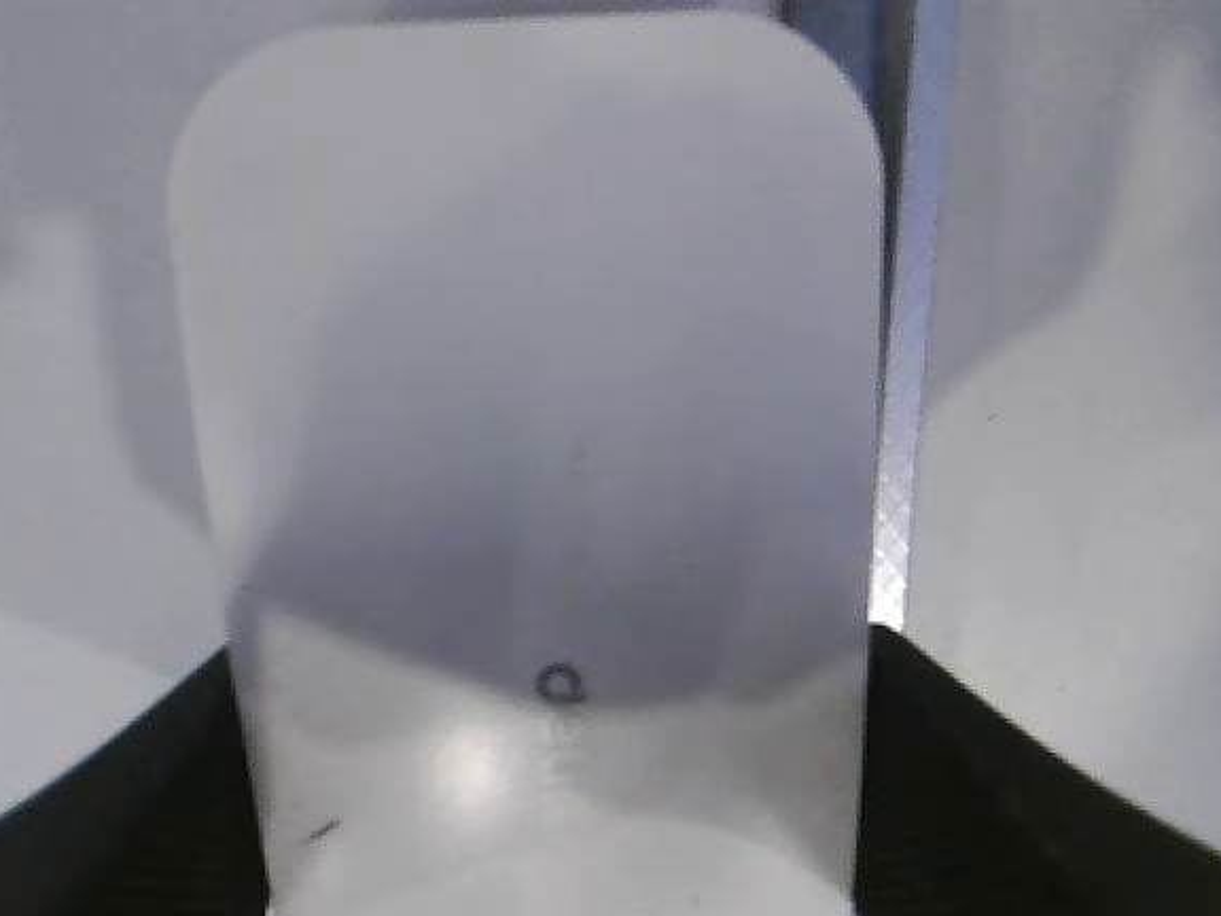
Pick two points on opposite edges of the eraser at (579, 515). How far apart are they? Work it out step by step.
True size ≈ 5.9 cm
Edges: (210, 515), (870, 515)
Size in pixels = 870 − 210 = 660 px
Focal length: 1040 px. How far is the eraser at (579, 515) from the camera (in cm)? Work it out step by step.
Distance from the camera = focal length × true size ÷ size in pixels = 1040 × 5.9 ÷ 660 = 9.3 cm
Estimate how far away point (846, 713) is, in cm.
10.0
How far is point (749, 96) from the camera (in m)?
0.083
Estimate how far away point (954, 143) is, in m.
0.129
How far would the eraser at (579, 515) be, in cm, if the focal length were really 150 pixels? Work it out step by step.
Distance from the camera = focal length × true size ÷ size in pixels = 150 × 5.9 ÷ 660 = 1.3 cm
